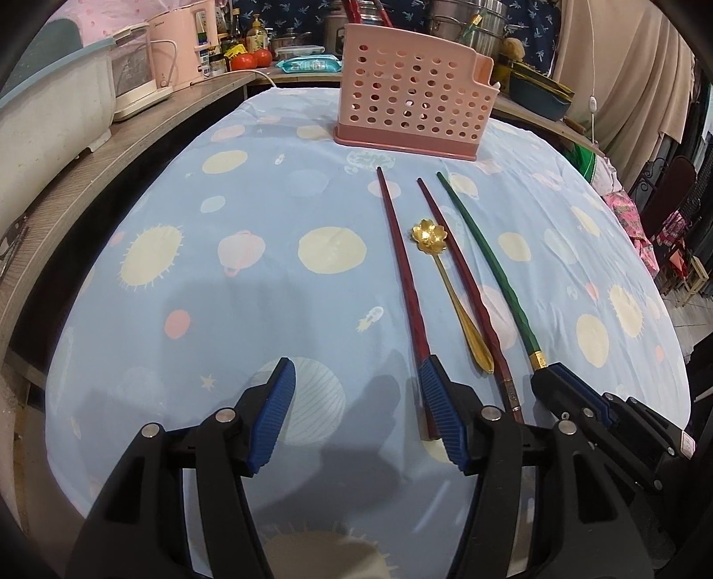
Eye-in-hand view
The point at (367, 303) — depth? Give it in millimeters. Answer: approximately 165mm
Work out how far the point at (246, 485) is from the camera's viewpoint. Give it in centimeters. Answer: approximately 9.7cm
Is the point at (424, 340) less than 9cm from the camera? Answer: no
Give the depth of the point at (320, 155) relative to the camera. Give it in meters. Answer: approximately 0.265m
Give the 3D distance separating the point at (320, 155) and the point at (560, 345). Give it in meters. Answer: approximately 0.282m
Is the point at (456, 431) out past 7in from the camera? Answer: no
